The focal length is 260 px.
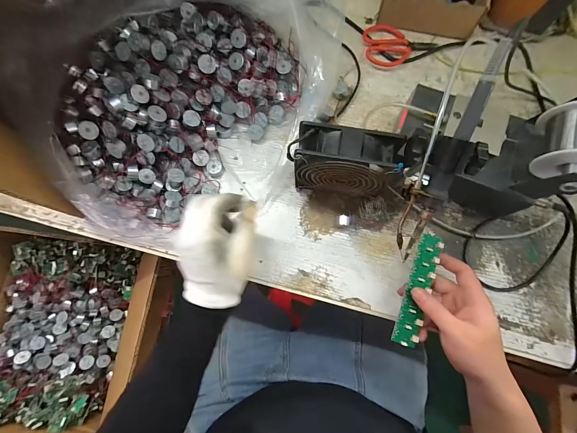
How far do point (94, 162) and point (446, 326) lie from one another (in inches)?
19.12

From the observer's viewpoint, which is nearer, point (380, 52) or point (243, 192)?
point (243, 192)

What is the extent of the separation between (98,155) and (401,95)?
0.470 m

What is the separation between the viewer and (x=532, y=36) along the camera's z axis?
1.433 feet

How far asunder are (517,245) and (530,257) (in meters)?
0.024

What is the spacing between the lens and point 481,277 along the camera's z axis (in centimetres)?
35.8

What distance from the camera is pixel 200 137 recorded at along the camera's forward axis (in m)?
0.381

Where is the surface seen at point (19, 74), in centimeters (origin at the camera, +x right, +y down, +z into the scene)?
(-38.1, -20.1, 36.7)

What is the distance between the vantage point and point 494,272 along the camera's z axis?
36.0 centimetres

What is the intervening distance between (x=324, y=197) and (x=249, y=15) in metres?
0.308

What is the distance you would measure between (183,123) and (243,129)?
3.60 inches

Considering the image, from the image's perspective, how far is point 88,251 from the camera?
1.633 feet

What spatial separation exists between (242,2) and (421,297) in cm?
48.1

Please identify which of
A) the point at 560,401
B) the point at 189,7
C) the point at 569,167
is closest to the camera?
the point at 569,167

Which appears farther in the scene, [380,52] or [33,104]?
[380,52]

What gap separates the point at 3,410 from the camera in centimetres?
44.6

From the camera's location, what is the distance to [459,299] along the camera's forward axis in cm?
30.7

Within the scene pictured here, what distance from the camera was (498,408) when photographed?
281mm

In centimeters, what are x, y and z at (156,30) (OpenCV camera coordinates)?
(-18.8, -26.4, 36.9)

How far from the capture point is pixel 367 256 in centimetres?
37.2

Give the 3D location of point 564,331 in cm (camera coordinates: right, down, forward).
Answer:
(35.9, 15.0, 33.7)

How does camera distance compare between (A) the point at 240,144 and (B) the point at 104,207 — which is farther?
(A) the point at 240,144

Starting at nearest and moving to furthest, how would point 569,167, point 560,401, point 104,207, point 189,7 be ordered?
point 569,167 → point 104,207 → point 189,7 → point 560,401
